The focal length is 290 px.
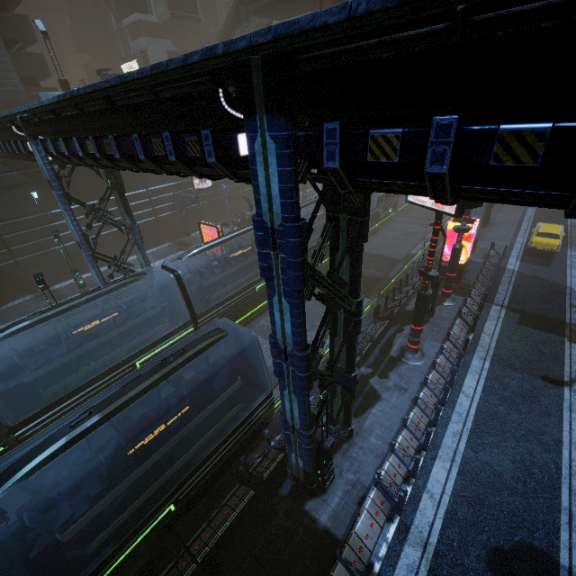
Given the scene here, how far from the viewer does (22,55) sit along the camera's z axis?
96.3ft

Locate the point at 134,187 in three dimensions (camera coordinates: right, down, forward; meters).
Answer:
(-14.94, -9.77, 28.05)

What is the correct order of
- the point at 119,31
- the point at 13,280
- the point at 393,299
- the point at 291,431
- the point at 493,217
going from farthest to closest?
the point at 119,31 > the point at 493,217 > the point at 13,280 > the point at 393,299 > the point at 291,431

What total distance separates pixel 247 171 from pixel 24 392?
1499 centimetres

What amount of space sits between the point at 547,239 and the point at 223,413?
2617 centimetres

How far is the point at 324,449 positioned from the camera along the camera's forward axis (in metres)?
8.79

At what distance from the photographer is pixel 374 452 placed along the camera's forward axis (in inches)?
435

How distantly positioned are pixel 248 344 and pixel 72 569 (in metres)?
7.56

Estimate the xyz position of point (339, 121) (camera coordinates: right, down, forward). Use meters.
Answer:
(0.65, -2.08, 3.60)

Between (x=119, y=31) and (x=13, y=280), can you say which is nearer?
(x=13, y=280)

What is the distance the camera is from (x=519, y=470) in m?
10.2

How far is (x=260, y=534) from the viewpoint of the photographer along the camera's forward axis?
914 cm

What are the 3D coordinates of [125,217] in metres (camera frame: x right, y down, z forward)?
(-9.13, -3.97, 16.19)

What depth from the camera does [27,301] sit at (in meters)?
23.0

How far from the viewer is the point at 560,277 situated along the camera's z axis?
20438 mm

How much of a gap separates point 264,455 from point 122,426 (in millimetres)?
5214

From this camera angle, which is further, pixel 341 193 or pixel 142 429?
pixel 142 429

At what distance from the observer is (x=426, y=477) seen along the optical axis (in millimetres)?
10180

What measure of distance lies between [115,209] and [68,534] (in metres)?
26.7

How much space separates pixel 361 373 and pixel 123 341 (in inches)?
465

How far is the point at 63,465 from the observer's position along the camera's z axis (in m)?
12.6

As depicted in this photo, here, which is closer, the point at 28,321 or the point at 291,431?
the point at 291,431

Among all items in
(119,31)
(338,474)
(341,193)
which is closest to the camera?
(341,193)
